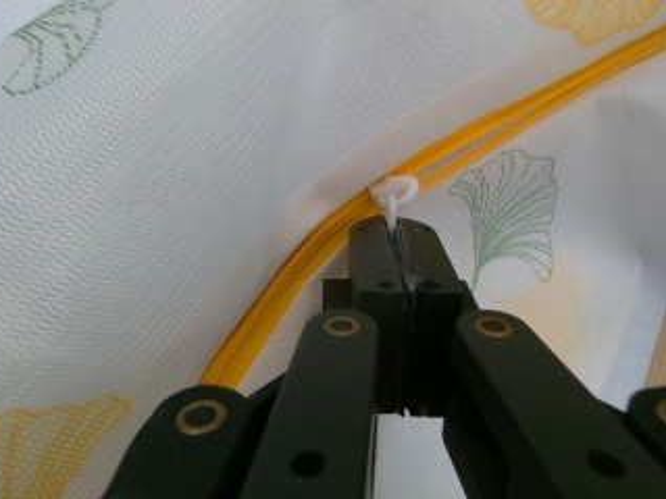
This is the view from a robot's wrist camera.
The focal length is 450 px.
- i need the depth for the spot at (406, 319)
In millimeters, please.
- It's 81 mm away.
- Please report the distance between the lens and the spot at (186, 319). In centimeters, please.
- Depth: 10.2 cm.
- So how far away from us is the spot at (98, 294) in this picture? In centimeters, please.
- It's roughly 9.9 cm from the lens.
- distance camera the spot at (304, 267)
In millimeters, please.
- Around 107 mm.
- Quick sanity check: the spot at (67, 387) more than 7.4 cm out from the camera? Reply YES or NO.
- YES.
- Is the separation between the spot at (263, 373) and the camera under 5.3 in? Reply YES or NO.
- YES.
